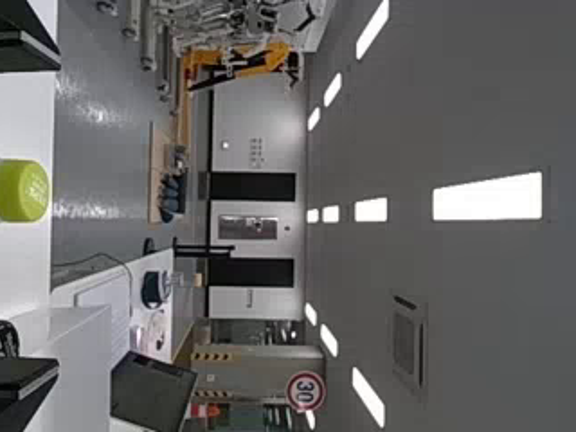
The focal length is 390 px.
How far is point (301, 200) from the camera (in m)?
6.059
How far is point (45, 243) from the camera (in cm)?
48.0
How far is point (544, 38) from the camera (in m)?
1.720
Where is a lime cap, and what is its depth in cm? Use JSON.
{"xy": [22, 189], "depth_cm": 17.3}
